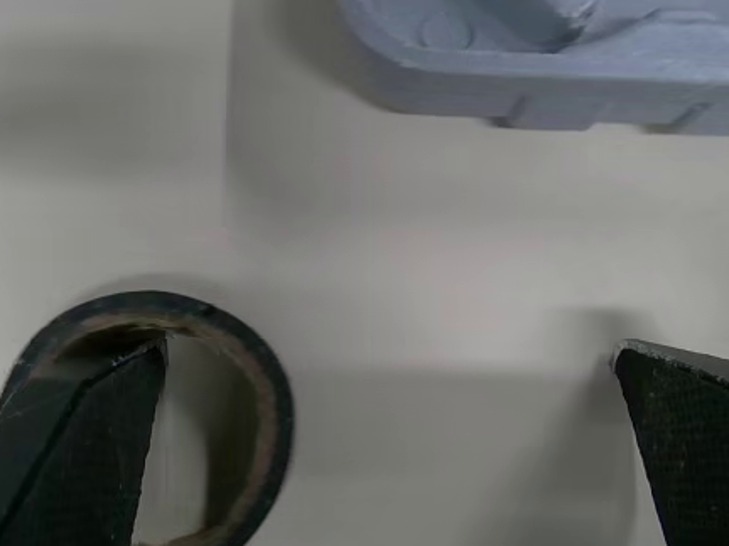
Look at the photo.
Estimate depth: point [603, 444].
10.2 cm
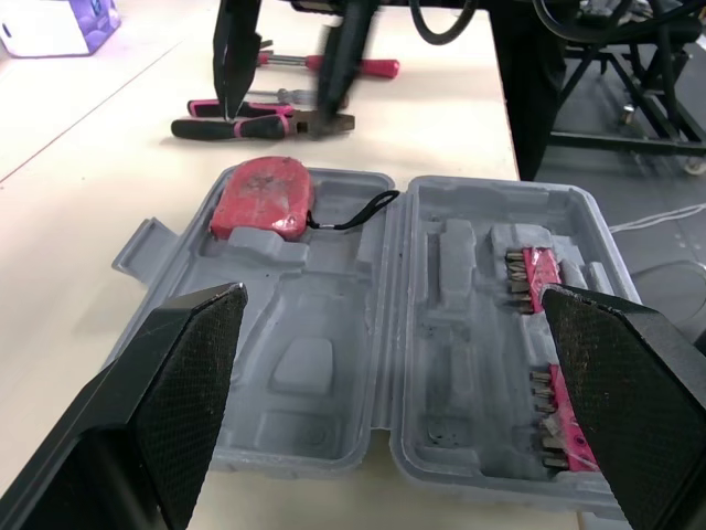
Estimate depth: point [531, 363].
20.2 cm
